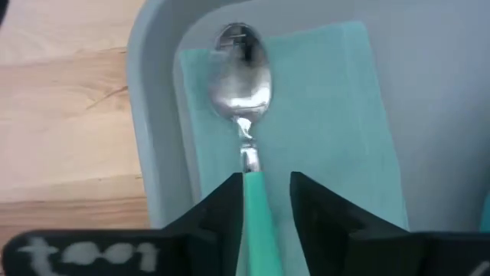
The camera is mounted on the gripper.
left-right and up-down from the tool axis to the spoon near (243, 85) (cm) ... left 1.2; up 3.6
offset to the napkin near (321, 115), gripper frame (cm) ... right 3.7; up 1.7; forward 5.4
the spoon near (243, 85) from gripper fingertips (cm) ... 6.0
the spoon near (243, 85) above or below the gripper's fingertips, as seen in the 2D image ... above
